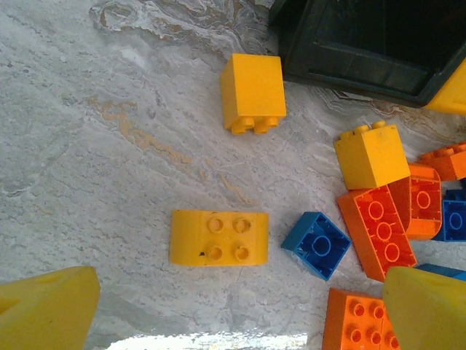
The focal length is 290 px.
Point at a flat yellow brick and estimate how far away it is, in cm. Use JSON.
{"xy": [218, 236], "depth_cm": 16.6}
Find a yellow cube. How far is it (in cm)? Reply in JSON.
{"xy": [253, 92], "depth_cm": 16.9}
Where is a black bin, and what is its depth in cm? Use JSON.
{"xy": [349, 51], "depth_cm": 17.9}
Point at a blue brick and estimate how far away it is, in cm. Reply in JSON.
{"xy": [316, 244], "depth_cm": 19.0}
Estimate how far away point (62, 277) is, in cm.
8.0
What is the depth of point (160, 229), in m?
0.176
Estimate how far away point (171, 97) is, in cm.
18.7
